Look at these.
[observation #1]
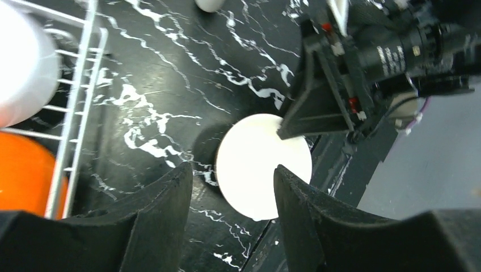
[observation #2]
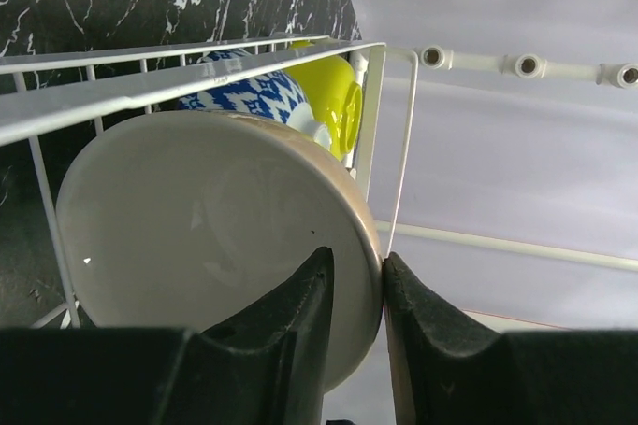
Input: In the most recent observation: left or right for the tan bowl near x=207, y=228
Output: left
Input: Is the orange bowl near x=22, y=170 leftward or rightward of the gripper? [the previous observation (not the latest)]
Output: left
